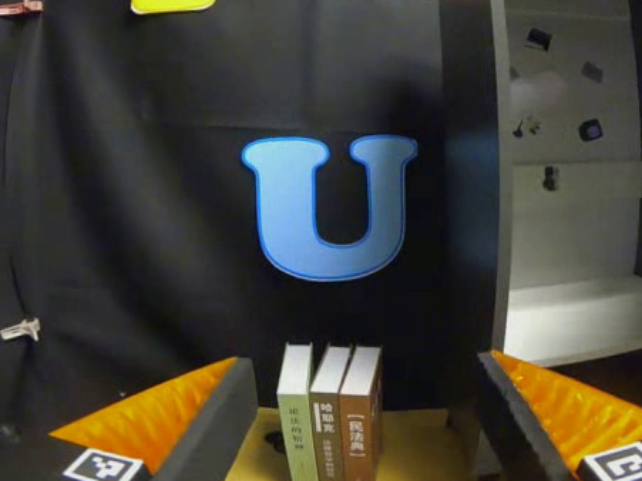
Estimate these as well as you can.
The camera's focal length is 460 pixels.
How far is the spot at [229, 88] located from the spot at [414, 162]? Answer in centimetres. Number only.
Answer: 38
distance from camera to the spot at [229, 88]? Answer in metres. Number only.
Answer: 0.78
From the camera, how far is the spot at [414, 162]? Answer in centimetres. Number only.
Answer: 82
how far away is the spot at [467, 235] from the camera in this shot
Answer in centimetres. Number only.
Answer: 57
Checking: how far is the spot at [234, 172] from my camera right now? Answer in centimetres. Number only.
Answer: 82
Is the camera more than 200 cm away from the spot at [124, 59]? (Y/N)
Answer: N
